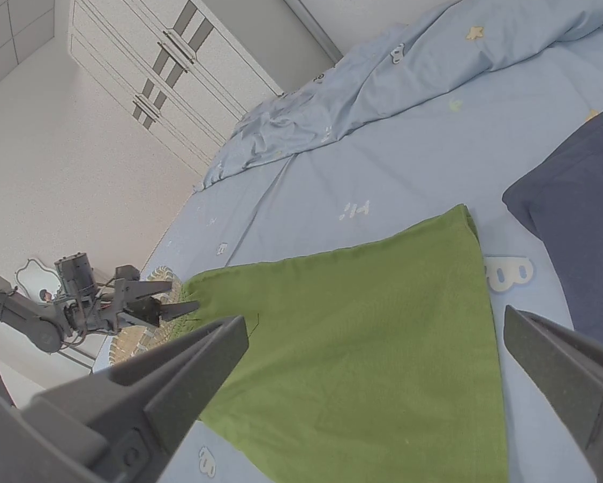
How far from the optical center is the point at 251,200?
731 millimetres

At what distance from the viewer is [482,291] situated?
7.54 inches

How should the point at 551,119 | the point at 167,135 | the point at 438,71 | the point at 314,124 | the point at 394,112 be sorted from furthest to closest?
the point at 167,135 > the point at 314,124 > the point at 394,112 > the point at 438,71 > the point at 551,119

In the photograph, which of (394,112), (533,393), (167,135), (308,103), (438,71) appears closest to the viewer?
(533,393)

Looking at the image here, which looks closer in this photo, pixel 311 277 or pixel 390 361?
pixel 390 361

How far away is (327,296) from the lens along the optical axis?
313mm

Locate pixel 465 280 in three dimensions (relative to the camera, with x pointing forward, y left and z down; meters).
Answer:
(0.203, -0.131, 0.036)

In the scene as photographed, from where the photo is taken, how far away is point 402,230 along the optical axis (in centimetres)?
30.9

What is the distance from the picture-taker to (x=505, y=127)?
258 millimetres

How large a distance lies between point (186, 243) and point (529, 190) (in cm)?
96.9

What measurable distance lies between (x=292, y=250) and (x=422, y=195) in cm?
22.9

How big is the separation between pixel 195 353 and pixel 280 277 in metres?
0.314

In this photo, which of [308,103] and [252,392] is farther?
[308,103]

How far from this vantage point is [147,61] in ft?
4.798

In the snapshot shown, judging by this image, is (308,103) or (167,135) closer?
(308,103)

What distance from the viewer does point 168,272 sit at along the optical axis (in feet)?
2.115

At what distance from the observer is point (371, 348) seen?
9.56 inches

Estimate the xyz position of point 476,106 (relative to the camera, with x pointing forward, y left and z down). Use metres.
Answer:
(0.313, -0.247, -0.188)

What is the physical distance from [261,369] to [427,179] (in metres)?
0.301

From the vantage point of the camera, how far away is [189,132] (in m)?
1.977

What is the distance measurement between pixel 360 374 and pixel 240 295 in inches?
9.82

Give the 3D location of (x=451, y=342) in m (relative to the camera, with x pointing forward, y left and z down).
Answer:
(0.198, -0.114, 0.085)

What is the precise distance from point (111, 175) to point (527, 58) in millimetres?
3331
